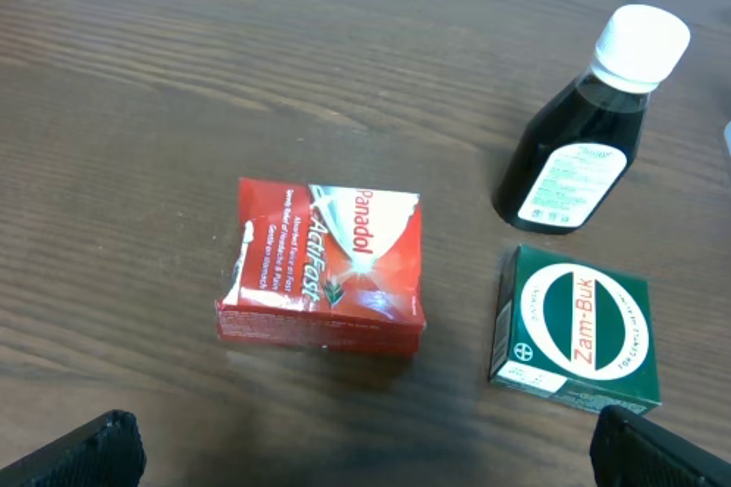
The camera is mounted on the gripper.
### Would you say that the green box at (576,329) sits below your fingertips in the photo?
no

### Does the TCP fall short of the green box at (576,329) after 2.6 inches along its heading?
yes

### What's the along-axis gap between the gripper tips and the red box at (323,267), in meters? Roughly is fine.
0.11 meters

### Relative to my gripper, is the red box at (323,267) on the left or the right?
left

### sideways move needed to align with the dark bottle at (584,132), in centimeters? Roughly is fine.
10 centimeters to the right

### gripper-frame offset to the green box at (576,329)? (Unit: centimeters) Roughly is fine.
9 centimeters to the right, 4 centimeters down, 10 centimeters forward

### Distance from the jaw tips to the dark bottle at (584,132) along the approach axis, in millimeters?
140 millimeters

